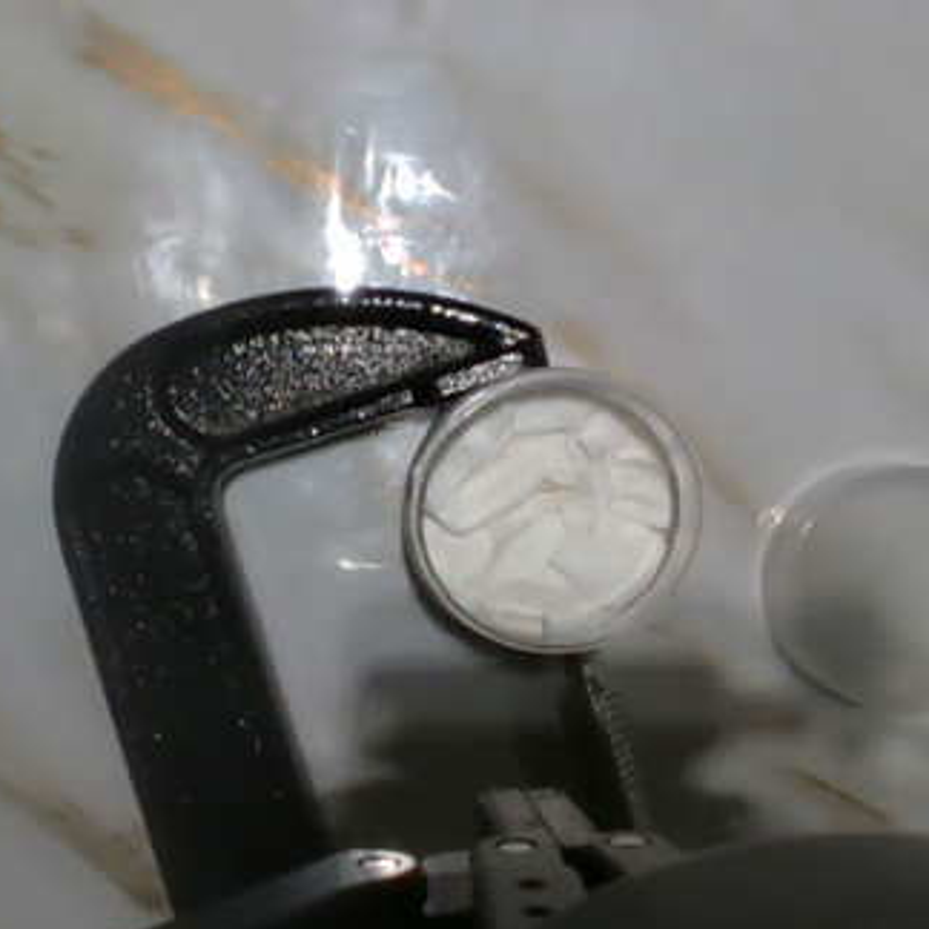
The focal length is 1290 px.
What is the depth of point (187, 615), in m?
0.35
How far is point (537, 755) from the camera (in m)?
0.36
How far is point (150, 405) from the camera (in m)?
0.34
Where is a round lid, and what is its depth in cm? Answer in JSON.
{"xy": [898, 569], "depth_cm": 35.2}
